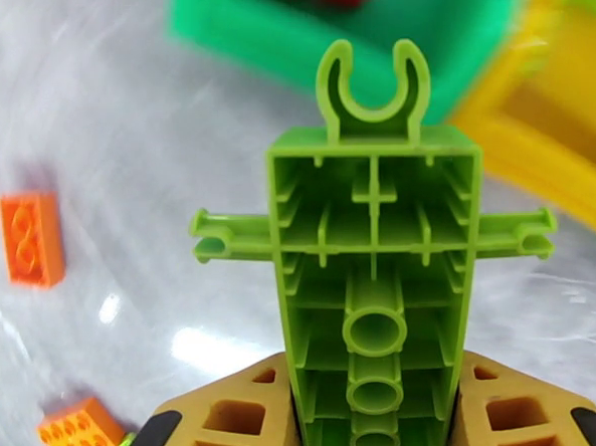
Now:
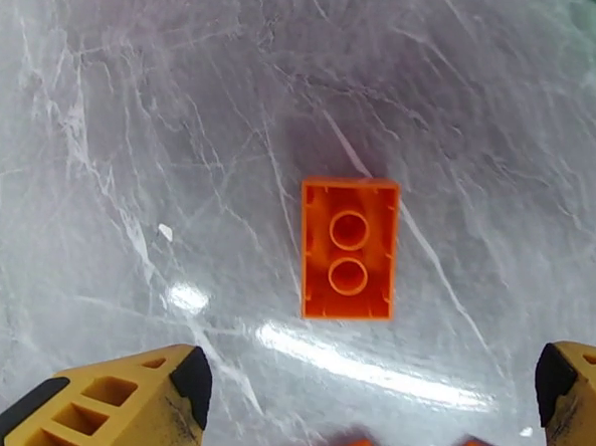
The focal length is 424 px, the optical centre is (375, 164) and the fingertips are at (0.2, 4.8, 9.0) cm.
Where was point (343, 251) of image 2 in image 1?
[20, 241]
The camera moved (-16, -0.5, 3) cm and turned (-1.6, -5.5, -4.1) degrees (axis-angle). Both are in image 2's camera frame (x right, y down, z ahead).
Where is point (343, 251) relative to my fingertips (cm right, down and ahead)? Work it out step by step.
Match in image 1: (20, 241)
Lens distortion: too large to triangulate
Depth ≈ 13.9 cm
Right of the camera = (x − centre x) × depth ÷ focal length = (343 − 375) × 13.9 ÷ 424 = -1.0 cm
Down from the camera = (y − centre y) × depth ÷ focal length = (251 − 164) × 13.9 ÷ 424 = 2.9 cm
Offset = (right, down, depth) − fingertips = (-1.0, 2.9, 13.9) − (0.2, 4.8, 9.0) = (-1.2, -1.9, 4.9) cm
Would closing now pinch that exact spot? no
